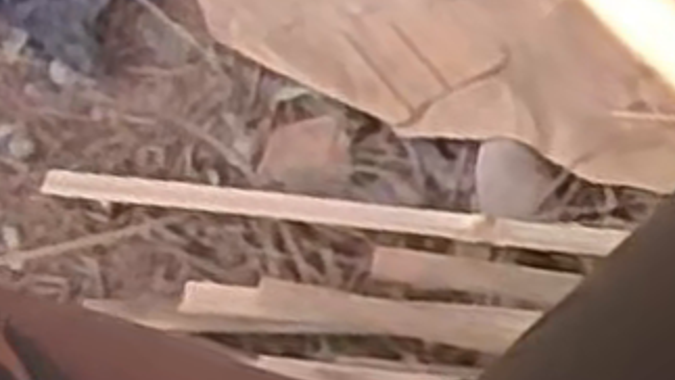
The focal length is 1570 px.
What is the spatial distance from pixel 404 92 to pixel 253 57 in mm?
127

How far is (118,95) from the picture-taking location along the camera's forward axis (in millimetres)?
1235

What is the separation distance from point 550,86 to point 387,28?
0.15m

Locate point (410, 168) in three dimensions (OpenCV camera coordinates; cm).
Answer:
(5.4, -1.6, 116.6)

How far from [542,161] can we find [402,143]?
0.363 ft

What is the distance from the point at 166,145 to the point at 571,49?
0.32 metres

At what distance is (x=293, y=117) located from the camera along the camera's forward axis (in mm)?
1203

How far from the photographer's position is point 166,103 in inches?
48.09

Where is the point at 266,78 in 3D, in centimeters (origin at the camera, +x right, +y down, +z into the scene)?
(-5.5, -8.7, 123.4)

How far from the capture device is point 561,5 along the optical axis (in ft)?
4.11

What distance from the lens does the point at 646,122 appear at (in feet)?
3.75

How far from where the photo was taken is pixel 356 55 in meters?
1.25

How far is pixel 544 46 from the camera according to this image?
121.6 cm

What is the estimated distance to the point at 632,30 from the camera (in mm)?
1214

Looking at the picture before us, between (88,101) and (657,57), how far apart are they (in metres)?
0.44

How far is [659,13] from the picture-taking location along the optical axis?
4.001 ft

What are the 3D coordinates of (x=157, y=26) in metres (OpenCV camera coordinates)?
(-0.144, -0.133, 1.287)

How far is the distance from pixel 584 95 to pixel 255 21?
0.29 metres
